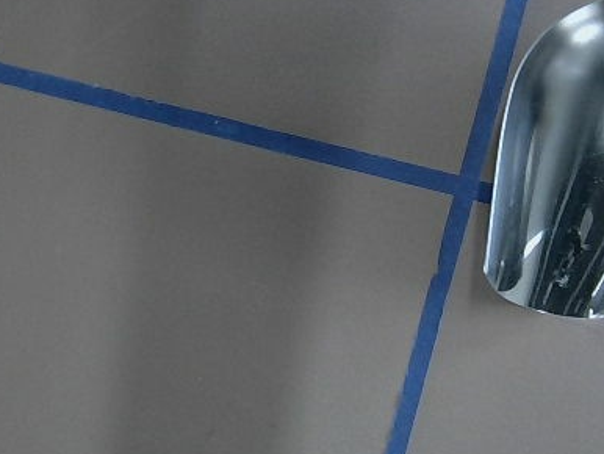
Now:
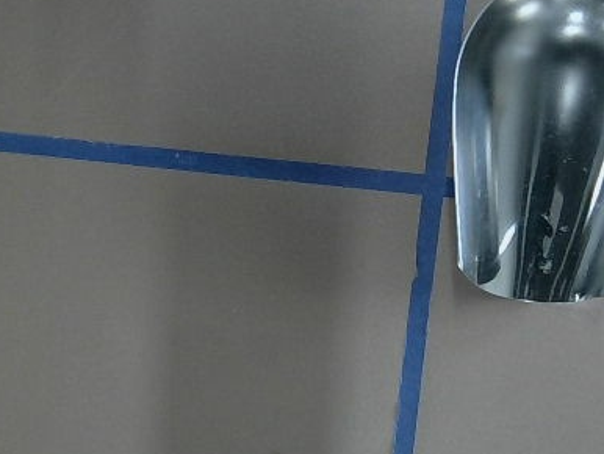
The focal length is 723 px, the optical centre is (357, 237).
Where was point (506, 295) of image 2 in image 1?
[522, 303]
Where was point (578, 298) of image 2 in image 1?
[591, 315]
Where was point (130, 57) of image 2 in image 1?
[181, 16]
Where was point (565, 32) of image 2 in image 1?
out of view
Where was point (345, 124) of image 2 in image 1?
[387, 115]
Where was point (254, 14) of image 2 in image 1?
out of view
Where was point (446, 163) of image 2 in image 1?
[482, 168]
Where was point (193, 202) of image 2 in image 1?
[225, 170]
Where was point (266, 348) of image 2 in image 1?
[279, 323]
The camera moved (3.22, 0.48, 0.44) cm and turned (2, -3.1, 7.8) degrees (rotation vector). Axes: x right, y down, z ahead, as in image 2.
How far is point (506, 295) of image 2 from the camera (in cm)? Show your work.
Same point in image 1: (522, 303)
Lens distortion: small
Corrected for the turn = (522, 303) rotated by (-2, 3.1, -7.8) degrees = (574, 303)
Shift in x = 574 - 506 = 68 px
Pixels from centre = 574 - 357 = 217 px
Depth = (focal length * move right - pixels from centre * move ahead) / shift = (723 * 3.22 - 217 * 0.44) / 68 = (2328.06 - 95.48) / 68 = 2232.58 / 68 = 32.8 cm
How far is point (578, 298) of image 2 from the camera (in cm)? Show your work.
Same point in image 1: (591, 315)
Lens distortion: small
Corrected for the turn = (591, 315) rotated by (-2, 3.1, -7.8) degrees = (646, 306)
Shift in x = 646 - 578 = 68 px
Pixels from centre = 646 - 357 = 289 px
Depth = (focal length * move right - pixels from centre * move ahead) / shift = (723 * 3.22 - 289 * 0.44) / 68 = (2328.06 - 127.16) / 68 = 2200.9 / 68 = 32.4 cm
